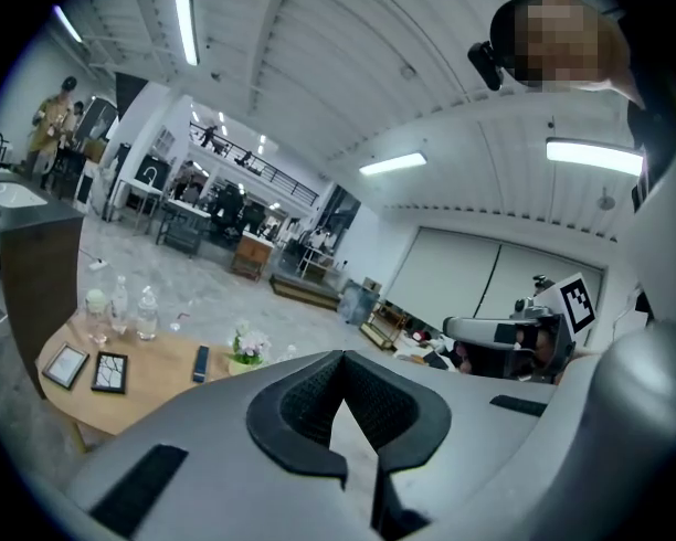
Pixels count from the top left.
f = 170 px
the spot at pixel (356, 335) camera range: 2.83 m
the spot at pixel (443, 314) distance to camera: 2.51 m
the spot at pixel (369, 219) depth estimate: 4.50 m
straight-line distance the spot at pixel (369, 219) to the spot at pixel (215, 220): 3.74 m
